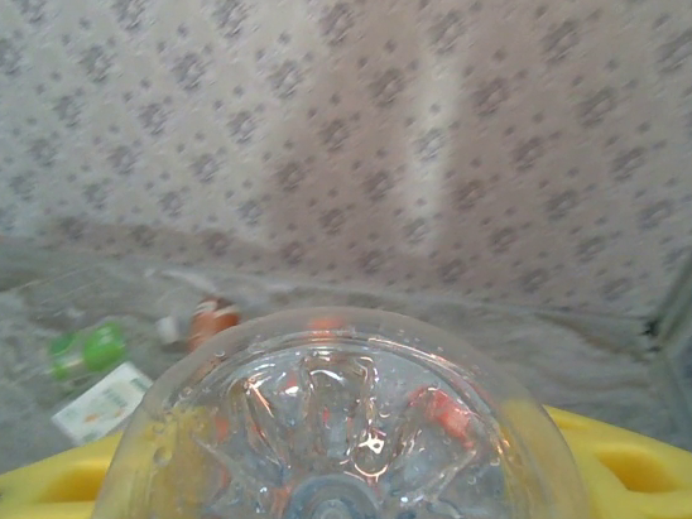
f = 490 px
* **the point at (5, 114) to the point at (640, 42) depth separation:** 0.158 m
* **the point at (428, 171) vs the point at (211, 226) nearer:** the point at (428, 171)
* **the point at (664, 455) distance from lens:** 0.070 m
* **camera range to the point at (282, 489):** 0.070 m
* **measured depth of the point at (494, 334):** 0.666 m
